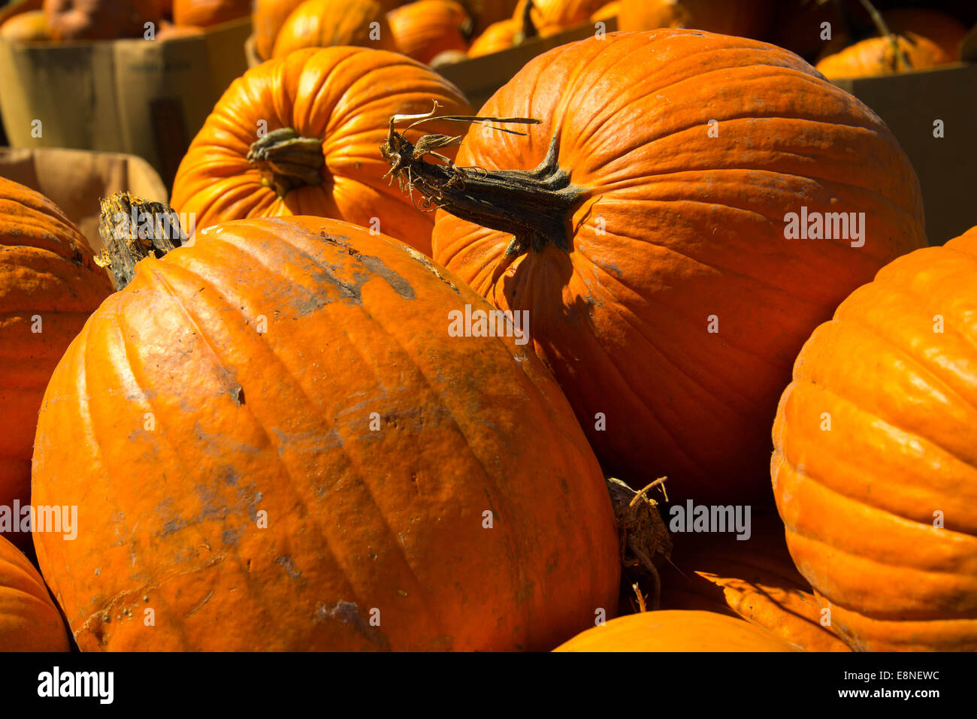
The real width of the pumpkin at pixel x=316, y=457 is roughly 0.288 meters.
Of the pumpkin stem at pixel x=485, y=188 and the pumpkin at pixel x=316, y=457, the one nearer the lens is the pumpkin.
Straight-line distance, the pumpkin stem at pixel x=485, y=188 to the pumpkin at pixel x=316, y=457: 0.220 meters.
